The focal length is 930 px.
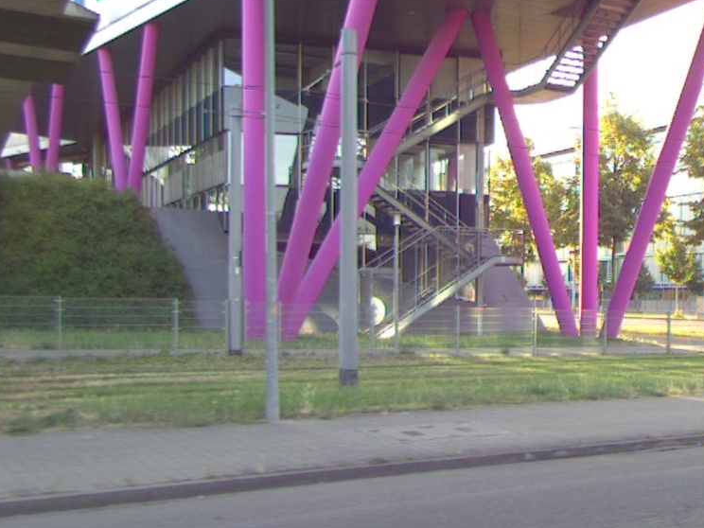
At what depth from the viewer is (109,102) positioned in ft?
140

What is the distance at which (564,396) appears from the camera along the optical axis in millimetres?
14525

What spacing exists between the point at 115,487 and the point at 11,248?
2898 centimetres

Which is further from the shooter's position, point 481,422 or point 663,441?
point 481,422

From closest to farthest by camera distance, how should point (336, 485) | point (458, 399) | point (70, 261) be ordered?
point (336, 485)
point (458, 399)
point (70, 261)

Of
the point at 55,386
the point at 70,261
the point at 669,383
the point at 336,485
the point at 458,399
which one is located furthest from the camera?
the point at 70,261

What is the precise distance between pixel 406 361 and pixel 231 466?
47.4ft

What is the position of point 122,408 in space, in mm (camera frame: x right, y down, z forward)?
(-2903, 1817, 12667)

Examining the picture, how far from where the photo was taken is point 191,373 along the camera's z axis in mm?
20037

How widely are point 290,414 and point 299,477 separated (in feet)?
11.4

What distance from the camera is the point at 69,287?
110 ft

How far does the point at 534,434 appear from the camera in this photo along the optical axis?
10978mm

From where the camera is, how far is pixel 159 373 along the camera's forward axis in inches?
793

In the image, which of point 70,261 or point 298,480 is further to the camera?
point 70,261

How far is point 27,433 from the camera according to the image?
10887 mm

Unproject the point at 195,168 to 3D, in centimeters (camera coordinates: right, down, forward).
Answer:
(-676, -401, 4367)

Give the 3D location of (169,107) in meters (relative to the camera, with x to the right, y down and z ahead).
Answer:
(-8.52, -7.20, 47.75)

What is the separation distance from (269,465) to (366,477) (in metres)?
0.94

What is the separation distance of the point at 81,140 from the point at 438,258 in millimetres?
41446

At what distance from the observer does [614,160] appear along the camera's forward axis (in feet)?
175

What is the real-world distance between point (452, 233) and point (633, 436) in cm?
3020

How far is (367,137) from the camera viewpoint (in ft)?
119

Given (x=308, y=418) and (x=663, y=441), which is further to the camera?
(x=308, y=418)
